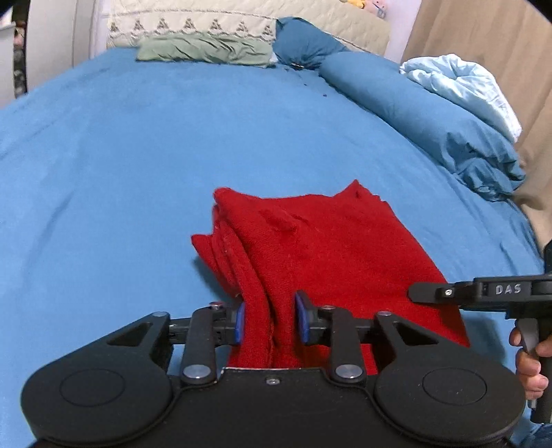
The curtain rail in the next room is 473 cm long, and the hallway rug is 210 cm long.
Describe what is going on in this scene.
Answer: A black gripper is at work over a bed, with a piece of red fabric bunched up in front of it. Pillows and rumpled bedding lie toward the far end and right side of the bed. Part of a person's hand can be seen at the right edge.
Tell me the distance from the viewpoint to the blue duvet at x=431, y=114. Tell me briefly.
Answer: Maybe 0.519 meters.
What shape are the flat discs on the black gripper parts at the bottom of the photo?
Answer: Round
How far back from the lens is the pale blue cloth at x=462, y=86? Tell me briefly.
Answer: Depth: 0.481 meters.
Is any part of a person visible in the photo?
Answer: Yes, part of a person is visible at the right edge.
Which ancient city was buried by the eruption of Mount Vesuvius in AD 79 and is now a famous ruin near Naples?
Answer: The city was Pompeii.
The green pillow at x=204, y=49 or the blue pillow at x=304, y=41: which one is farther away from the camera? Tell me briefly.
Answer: The more distant is the blue pillow.
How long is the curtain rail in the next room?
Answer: 473 cm
